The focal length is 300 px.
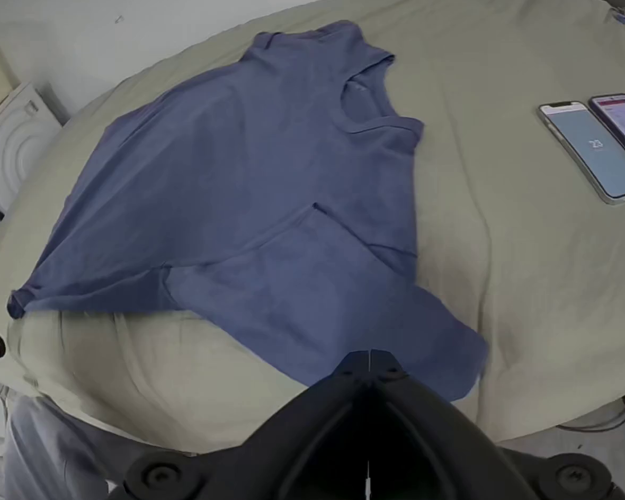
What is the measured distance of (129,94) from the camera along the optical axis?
0.792 meters

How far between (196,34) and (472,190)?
1.275 m

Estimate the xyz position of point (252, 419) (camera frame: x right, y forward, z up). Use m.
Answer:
(-0.047, 0.195, -0.121)

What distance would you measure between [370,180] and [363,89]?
0.153 m

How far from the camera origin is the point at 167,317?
10.22 inches

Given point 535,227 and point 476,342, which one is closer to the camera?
point 476,342

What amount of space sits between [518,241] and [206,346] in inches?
10.22

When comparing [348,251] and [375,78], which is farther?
[375,78]

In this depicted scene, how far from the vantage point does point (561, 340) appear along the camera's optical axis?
0.479ft

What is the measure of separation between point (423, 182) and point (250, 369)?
0.682 ft

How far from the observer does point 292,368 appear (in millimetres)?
197

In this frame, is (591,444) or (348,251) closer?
(348,251)

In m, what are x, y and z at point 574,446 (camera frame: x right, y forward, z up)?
(0.515, 0.372, -0.438)

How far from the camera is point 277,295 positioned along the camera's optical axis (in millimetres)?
225

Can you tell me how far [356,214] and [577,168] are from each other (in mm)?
218

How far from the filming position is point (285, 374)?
0.197 meters

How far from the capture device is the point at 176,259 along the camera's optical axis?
0.281 meters

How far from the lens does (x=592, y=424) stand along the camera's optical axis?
1.149ft

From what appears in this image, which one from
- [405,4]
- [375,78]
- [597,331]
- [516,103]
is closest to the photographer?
[597,331]

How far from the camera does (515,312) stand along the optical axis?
6.58 inches

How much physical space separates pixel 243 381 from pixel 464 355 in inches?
6.09

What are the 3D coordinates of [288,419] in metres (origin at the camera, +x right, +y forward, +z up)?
(-0.008, 0.072, -0.044)

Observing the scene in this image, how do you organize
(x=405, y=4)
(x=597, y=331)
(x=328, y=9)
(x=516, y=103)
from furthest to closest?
(x=328, y=9) > (x=405, y=4) > (x=516, y=103) > (x=597, y=331)
